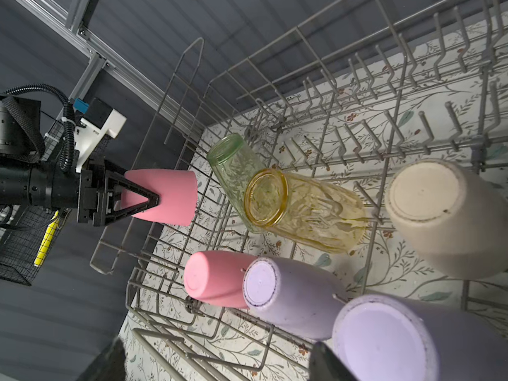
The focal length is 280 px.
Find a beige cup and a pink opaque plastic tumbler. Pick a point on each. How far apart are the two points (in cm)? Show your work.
Beige cup: pixel (461, 226), depth: about 18.8 cm
Pink opaque plastic tumbler: pixel (215, 269), depth: about 37.2 cm
Offset across the image: about 18.2 cm
Depth offset = 37.2 - 18.8 = 18.4 cm
Distance = sqrt(offset across the image^2 + depth offset^2) = sqrt(18.2^2 + 18.4^2) = 25.9 cm
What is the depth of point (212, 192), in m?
0.73
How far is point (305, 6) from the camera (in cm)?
50.5
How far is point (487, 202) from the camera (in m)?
0.19
